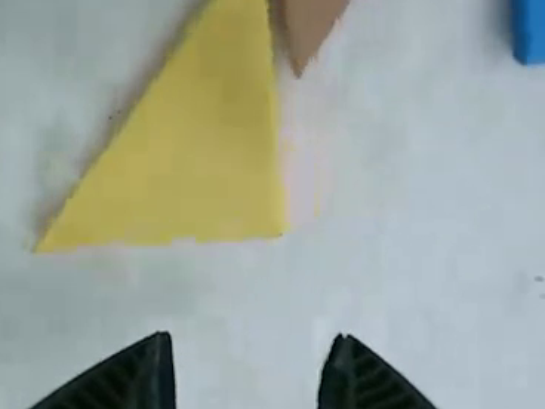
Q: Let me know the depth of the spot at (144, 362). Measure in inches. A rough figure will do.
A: ~5 in
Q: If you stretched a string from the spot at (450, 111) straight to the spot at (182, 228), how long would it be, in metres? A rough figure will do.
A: ~0.08 m
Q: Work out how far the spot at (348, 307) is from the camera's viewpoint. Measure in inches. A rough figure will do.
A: ~8 in
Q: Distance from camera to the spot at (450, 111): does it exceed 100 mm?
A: Yes
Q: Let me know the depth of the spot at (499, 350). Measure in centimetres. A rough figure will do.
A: ~21 cm
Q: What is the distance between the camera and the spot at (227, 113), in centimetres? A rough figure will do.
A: ~17 cm
